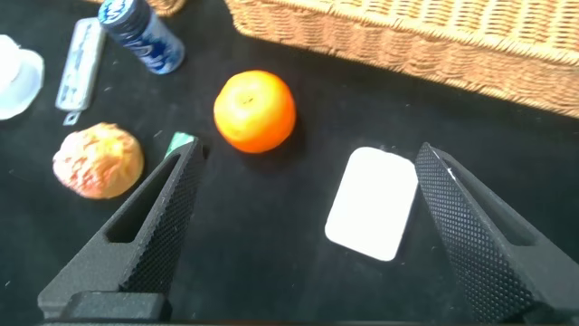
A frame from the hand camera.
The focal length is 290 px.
From where the picture was taken, the surface at <113, 40> is about 14.9 inches away.
Taking depth into account, the surface at <400, 175> and the surface at <377, 170> are 0.7 inches apart.
The photo places the surface at <393, 266> at a depth of 9.4 inches.
Seen from the camera, the surface at <377, 170> lies at a depth of 10.0 inches.
From the surface at <541, 269> to the surface at <203, 273> it is 10.1 inches.
